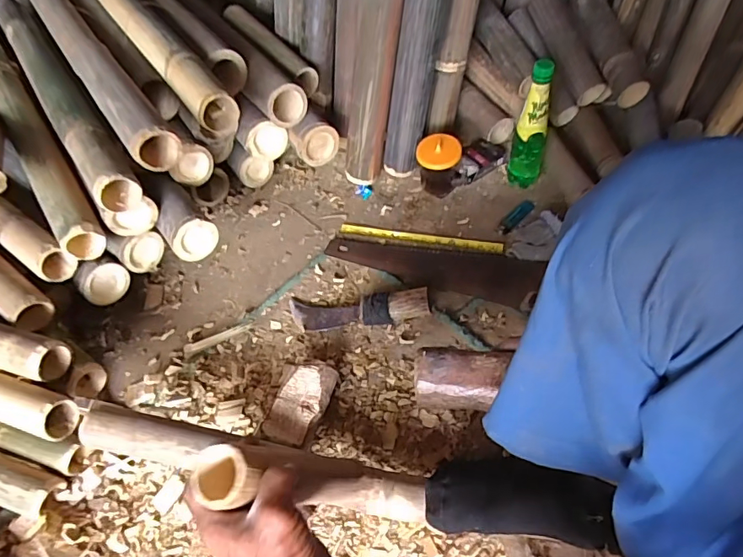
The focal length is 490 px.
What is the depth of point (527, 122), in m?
0.79
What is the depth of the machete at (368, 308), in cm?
79.7
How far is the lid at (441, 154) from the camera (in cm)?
85.6
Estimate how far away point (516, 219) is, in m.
0.86
